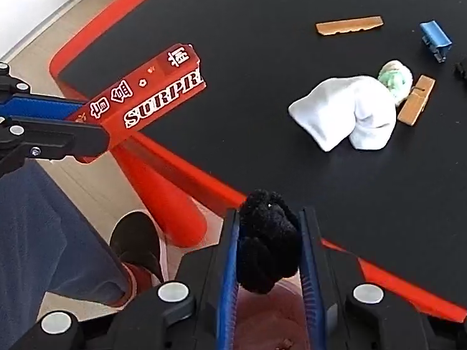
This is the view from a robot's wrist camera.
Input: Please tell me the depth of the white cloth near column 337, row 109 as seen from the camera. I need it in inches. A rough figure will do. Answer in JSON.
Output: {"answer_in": 9}
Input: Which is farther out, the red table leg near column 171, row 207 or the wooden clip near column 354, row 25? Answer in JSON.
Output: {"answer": "red table leg"}
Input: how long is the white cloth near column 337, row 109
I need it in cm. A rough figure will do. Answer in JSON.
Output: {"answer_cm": 7}
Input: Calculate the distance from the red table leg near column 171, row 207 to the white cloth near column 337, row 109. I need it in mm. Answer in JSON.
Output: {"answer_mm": 458}
